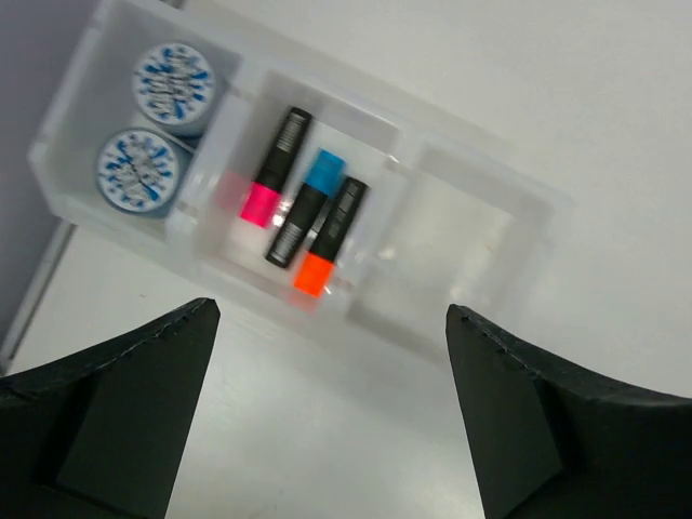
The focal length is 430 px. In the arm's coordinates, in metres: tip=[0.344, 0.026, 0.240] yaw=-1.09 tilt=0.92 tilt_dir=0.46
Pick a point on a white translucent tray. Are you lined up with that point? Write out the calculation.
White translucent tray: pixel (508, 178)
Going straight down, the gripper lands at: (331, 294)
Error right in the image: about 0.123 m
Error up in the image: about 0.081 m
Image right, in the arm's axes = (cos(yaw), sin(yaw)) = (cos(-1.09), sin(-1.09)) = (0.462, -0.887)
Image up, in the arm's axes = (-sin(yaw), cos(yaw)) = (0.887, 0.462)
Move = error right * image right + error up * image up = 0.123 * (0.462, -0.887) + 0.081 * (0.887, 0.462) = (0.129, -0.072) m
New position = tip + move = (0.344, 0.026) + (0.129, -0.072) = (0.473, -0.046) m
Length of the move = sqrt(0.129^2 + (-0.072)^2) = 0.148 m
Lined up (within 0.02 m)? 0.148 >= 0.02, so no
